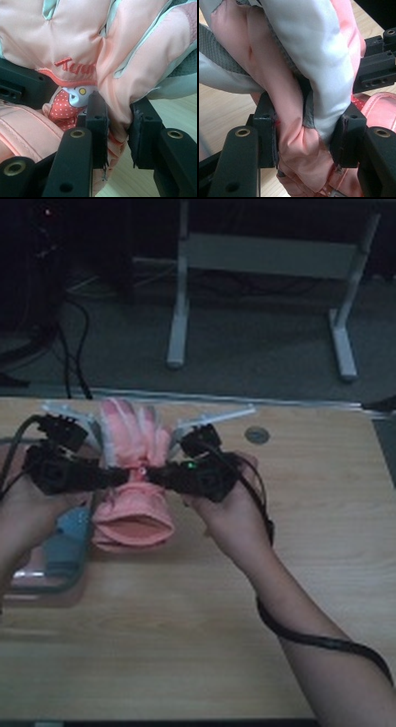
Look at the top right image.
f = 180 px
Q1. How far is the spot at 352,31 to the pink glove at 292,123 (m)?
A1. 0.052 m.

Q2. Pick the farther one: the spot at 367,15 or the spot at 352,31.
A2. The spot at 367,15.

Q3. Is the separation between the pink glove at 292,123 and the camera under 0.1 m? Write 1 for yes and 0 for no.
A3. 1

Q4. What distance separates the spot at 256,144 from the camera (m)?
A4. 0.065 m.

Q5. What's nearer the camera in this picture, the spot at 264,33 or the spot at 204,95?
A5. The spot at 264,33.

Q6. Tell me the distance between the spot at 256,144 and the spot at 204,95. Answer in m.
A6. 0.244 m.

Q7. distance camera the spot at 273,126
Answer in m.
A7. 0.080 m.

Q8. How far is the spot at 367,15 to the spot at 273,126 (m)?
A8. 0.554 m.

